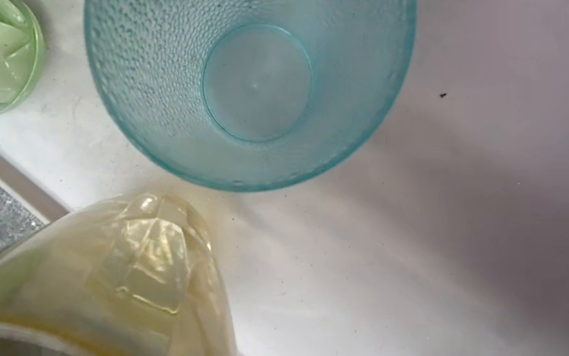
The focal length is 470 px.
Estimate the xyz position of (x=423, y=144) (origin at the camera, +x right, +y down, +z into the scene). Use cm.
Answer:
(6.3, -1.5, 22.7)

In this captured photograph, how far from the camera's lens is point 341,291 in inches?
9.03

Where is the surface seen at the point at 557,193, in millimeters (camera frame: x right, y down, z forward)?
(121, 5, 230)

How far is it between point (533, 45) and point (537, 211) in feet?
0.233

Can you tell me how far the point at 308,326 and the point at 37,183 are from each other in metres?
0.146

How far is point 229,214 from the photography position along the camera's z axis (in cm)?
22.6

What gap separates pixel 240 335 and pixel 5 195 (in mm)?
133

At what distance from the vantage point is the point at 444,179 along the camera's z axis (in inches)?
8.97

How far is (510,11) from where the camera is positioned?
0.224m

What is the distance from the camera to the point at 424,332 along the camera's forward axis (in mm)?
231

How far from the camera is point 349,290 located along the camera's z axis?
0.229m

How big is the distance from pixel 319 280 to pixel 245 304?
36mm

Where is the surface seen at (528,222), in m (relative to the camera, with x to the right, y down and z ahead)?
(0.109, 0.018, 0.230)

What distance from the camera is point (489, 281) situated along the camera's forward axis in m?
0.231

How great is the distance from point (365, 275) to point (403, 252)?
0.066 ft

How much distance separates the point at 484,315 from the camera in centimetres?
23.2

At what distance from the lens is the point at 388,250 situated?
22.9 cm

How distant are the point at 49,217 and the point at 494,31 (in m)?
0.225
